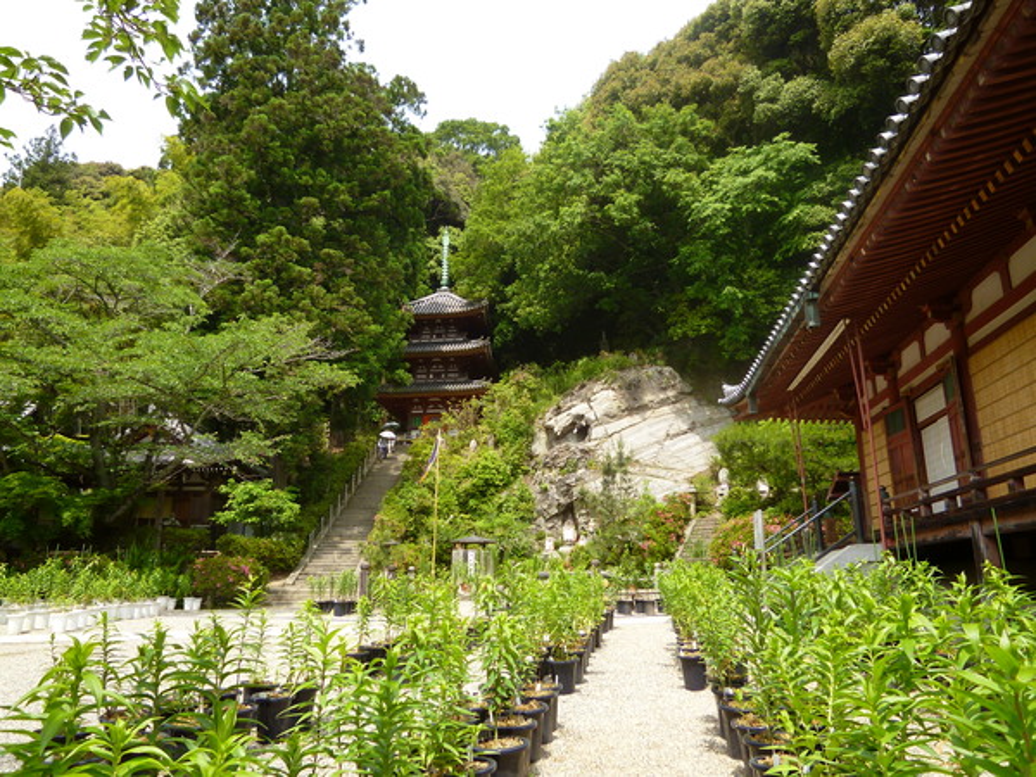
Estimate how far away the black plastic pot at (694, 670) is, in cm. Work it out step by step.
Endpoints: (689, 653), (697, 691)
Physical size: about 40.1 cm
Apparent size = sqrt((697 - 689)^2 + (691 - 653)^2) = 39 px
Focal length: about 690 px
Distance = focal length * physical size / apparent size = 690 * 40.1 / 39 = 709.5 cm
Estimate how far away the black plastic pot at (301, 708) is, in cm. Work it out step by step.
Endpoints: (305, 685), (295, 726)
Physical size: about 36.4 cm
Apparent size = sqrt((305 - 295)^2 + (726 - 685)^2) = 42 px
Distance = focal length * physical size / apparent size = 690 * 36.4 / 42 = 598.0 cm
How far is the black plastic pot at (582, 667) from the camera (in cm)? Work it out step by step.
Endpoints: (580, 648), (582, 683)
Physical size: about 38.3 cm
Apparent size = sqrt((582 - 580)^2 + (683 - 648)^2) = 35 px
Distance = focal length * physical size / apparent size = 690 * 38.3 / 35 = 755.1 cm
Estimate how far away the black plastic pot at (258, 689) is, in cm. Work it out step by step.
Endpoints: (243, 692), (276, 687)
Physical size: about 27.8 cm
Apparent size = sqrt((276 - 243)^2 + (692 - 687)^2) = 33 px
Distance = focal length * physical size / apparent size = 690 * 27.8 / 33 = 581.3 cm
